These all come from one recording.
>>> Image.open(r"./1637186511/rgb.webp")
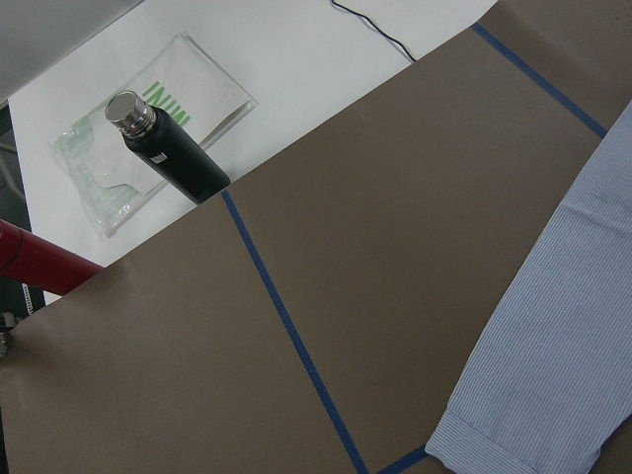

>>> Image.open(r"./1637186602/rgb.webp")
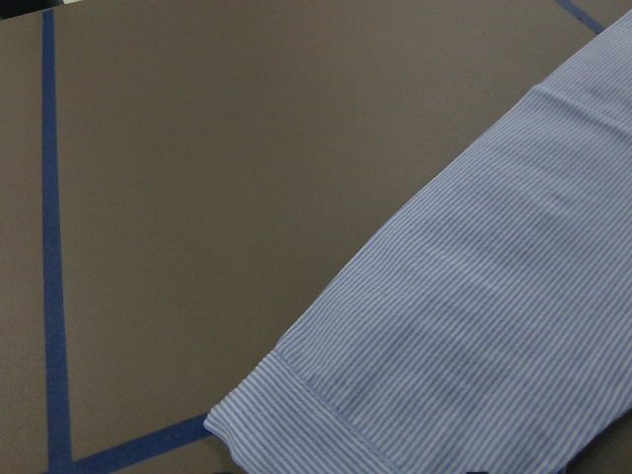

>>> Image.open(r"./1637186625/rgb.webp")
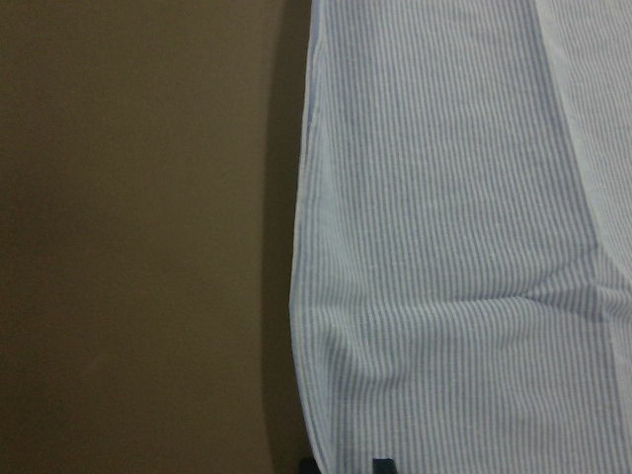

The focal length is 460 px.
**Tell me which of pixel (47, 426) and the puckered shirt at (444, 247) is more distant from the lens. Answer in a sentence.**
The more distant is the puckered shirt at (444, 247).

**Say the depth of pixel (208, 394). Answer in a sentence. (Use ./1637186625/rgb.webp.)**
I'd say 15.6 cm.

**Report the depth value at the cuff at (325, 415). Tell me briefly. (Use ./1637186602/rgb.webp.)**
19.6 cm, roughly.

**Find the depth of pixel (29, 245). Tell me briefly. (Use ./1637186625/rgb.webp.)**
Looks like 15.5 cm.

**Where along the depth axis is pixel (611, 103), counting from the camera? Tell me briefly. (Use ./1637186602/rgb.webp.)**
29.4 cm.

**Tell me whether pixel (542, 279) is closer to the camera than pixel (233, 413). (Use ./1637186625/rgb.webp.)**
No.

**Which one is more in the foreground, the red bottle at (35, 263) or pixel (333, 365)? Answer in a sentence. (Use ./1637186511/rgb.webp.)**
It's pixel (333, 365).

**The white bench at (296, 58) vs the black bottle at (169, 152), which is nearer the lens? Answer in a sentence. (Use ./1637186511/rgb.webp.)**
It looks like the black bottle is nearer.

